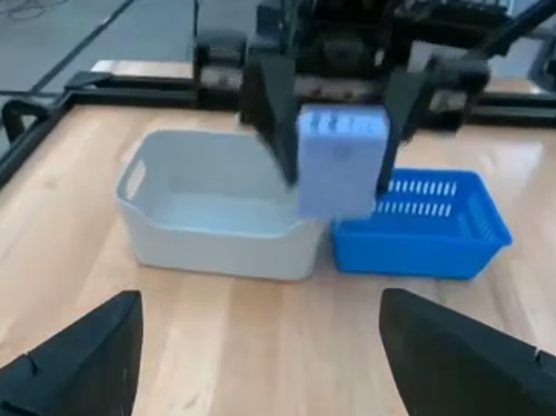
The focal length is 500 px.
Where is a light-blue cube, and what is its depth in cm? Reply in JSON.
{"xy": [344, 130], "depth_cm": 25.9}
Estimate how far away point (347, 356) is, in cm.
40.3
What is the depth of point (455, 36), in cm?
84.6
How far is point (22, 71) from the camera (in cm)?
300.6
